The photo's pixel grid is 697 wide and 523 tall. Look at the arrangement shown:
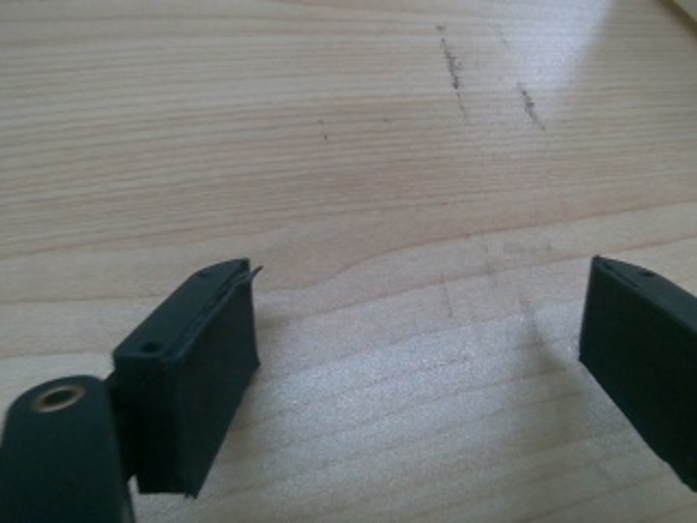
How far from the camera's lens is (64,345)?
110mm

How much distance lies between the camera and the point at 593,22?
0.16 m

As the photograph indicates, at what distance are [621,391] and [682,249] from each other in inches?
2.65

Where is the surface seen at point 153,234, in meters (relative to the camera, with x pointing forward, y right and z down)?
(0.123, -0.050, -0.007)

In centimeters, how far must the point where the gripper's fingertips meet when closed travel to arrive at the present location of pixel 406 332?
1.0

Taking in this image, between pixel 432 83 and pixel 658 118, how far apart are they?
0.07 meters

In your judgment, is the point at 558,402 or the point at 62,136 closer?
the point at 558,402

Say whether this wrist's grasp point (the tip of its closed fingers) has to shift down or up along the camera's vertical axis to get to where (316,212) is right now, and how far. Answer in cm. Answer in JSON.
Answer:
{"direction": "up", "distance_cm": 2.1}

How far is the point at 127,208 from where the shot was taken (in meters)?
0.13

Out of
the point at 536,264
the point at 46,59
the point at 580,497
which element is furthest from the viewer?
the point at 46,59

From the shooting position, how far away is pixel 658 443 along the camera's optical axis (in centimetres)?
7.3

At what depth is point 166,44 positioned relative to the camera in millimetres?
153

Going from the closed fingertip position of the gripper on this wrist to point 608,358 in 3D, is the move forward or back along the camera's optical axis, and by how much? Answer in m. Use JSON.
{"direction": "back", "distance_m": 0.028}

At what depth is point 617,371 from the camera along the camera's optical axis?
82 mm

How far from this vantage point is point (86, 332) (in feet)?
0.37

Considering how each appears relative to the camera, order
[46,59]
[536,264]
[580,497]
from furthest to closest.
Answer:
1. [46,59]
2. [536,264]
3. [580,497]

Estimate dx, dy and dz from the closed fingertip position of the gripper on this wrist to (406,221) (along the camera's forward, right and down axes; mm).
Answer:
(14, 1, -18)

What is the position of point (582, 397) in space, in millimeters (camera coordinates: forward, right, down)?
(107, 55, 32)

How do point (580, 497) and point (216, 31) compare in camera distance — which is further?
point (216, 31)

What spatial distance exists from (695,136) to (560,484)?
11.7cm

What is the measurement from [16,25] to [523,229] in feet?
0.56

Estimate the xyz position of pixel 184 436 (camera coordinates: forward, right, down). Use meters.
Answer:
(0.065, -0.022, 0.024)

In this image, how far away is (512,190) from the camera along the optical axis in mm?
132

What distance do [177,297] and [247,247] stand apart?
0.04 meters

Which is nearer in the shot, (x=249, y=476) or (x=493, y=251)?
(x=249, y=476)

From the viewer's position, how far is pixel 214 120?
140mm

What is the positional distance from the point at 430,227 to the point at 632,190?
0.06 meters
